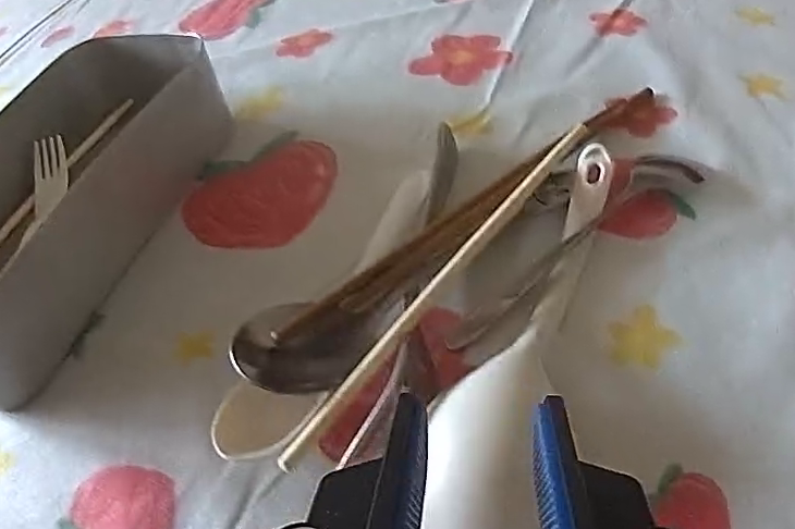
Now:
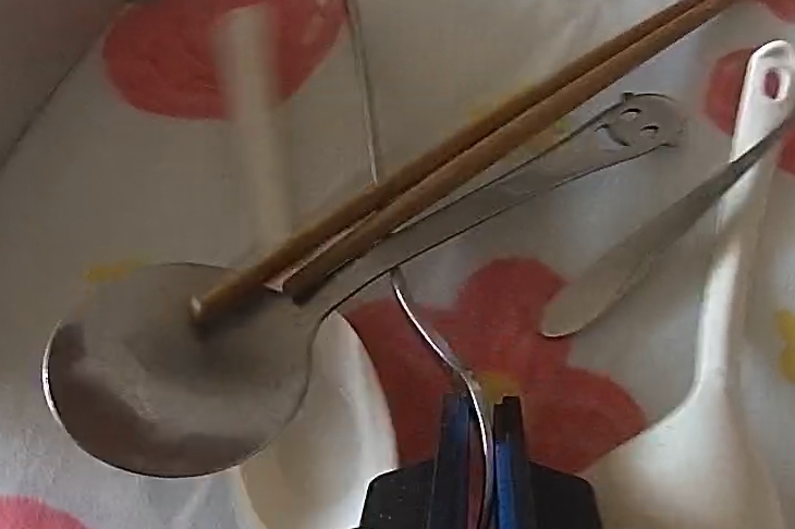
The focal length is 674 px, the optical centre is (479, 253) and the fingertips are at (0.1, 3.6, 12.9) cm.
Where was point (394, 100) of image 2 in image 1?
[366, 231]
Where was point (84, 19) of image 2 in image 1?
[169, 191]
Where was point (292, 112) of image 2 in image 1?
[303, 242]
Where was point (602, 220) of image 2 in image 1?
[483, 283]
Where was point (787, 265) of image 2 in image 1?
[617, 294]
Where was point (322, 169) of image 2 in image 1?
[322, 274]
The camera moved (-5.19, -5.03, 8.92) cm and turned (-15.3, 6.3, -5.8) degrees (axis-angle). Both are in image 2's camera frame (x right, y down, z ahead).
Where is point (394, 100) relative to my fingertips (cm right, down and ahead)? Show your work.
In image 1: (366, 231)
Lens distortion: small
Without the rotation = (366, 231) rotated by (15.3, -6.3, 5.8) degrees = (293, 25)
Shift in x = 293 − 394 = -101 px
Pixels from centre = 293 − 479 = -186 px
Depth = (focal length × move right − pixels from centre × move ahead) ÷ shift = (674 × (-5.19) − (-186) × 8.92) ÷ (-101) = (-3498.06 − (-1659.12)) ÷ (-101) = -1838.94 ÷ (-101) = 18.2 cm
Right of the camera = (x − centre x) × depth ÷ focal length = (394 − 479) × 18.2 ÷ 674 = -2.3 cm
Down from the camera = (y − centre y) × depth ÷ focal length = (100 − 253) × 18.2 ÷ 674 = -4.1 cm
Offset = (right, down, depth) − fingertips = (-2.3, -4.1, 18.2) − (0.1, 3.6, 12.9) = (-2.4, -7.7, 5.3) cm
Between the fingers? no
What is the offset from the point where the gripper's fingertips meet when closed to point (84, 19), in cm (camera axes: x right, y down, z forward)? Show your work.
In image 1: (169, 191)
Lens distortion: too large to triangulate
Depth by eye ≈ 17.5 cm
Right of the camera ≈ -12.4 cm
Down from the camera ≈ -7.4 cm
Offset = (right, down, depth) − fingertips = (-12.4, -7.4, 17.5) − (0.1, 3.6, 12.9) = (-12.5, -11.0, 4.6) cm
Between the fingers? no
